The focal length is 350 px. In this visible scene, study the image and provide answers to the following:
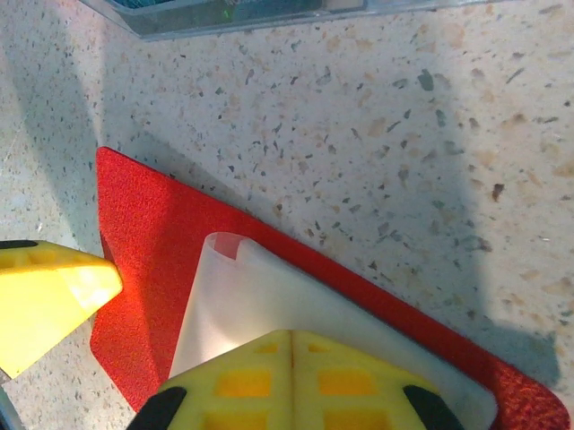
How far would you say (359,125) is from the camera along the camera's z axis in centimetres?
9.0

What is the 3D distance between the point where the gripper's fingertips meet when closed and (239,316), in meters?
0.02

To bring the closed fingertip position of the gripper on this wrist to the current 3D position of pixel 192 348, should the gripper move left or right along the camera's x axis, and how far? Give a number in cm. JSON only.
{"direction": "left", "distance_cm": 3.2}

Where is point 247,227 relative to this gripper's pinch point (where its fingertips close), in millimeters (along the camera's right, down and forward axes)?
(-14, -32, 16)

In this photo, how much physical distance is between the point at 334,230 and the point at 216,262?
0.04 metres

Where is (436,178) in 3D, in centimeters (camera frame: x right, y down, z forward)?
(3.4, -0.9, 8.0)

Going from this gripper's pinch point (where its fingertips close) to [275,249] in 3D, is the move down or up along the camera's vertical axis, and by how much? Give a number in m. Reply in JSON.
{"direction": "up", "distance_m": 0.025}

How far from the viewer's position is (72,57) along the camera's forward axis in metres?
0.18

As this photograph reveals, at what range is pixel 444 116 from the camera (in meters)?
0.08

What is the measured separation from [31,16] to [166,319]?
19.6 centimetres

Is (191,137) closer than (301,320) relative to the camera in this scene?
No

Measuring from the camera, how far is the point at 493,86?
0.07 meters

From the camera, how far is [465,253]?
7.7 cm

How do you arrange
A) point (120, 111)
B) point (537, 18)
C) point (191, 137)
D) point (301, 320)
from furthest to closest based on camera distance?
1. point (120, 111)
2. point (191, 137)
3. point (301, 320)
4. point (537, 18)

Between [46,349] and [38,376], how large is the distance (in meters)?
0.10

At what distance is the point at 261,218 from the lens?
0.360 ft

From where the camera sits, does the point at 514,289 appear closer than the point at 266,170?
Yes

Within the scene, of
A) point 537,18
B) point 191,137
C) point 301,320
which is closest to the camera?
point 537,18

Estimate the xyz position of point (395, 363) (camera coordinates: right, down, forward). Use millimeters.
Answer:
(24, 33, 80)

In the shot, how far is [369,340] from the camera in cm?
8.4

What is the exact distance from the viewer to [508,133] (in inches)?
2.82

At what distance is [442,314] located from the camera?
8.1cm

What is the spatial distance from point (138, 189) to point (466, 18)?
117 mm

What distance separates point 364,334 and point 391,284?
1.4 centimetres

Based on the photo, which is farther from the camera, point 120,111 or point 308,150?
point 120,111

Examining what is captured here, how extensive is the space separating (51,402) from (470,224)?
25.0 centimetres

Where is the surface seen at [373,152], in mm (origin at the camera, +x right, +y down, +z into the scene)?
(21, -17, 88)
